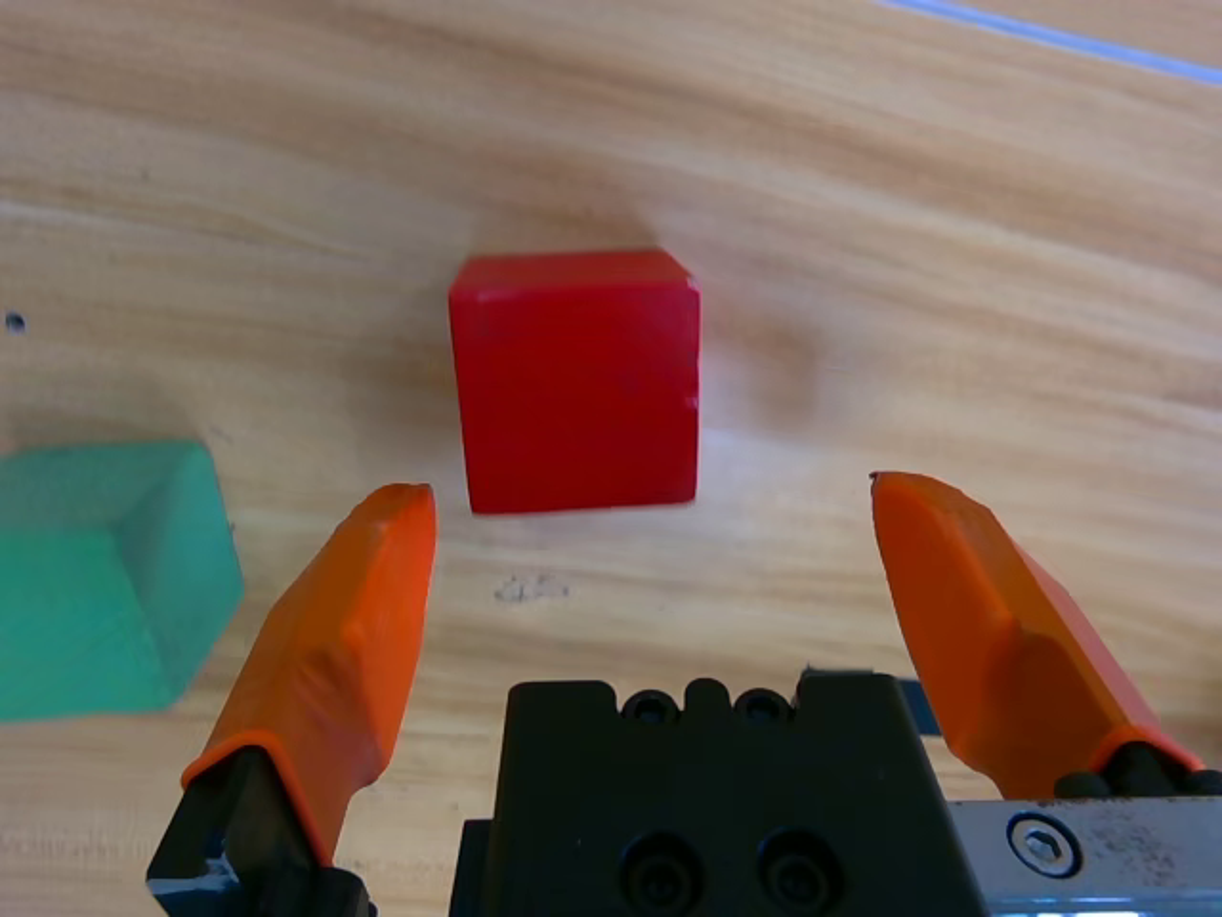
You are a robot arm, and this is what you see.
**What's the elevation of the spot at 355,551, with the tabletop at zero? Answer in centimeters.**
Approx. 6.1 cm.

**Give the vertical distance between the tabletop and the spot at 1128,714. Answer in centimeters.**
Approx. 10.0 cm.

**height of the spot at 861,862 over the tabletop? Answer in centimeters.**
Approx. 11.7 cm.

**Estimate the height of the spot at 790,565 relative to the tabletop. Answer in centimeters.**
Approx. 0.0 cm.

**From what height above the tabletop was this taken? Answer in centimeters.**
Approx. 15.9 cm.

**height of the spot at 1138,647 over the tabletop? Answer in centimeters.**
Approx. 0.0 cm.

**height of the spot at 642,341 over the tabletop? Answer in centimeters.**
Approx. 4.1 cm.

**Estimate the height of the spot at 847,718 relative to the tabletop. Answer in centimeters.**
Approx. 10.1 cm.

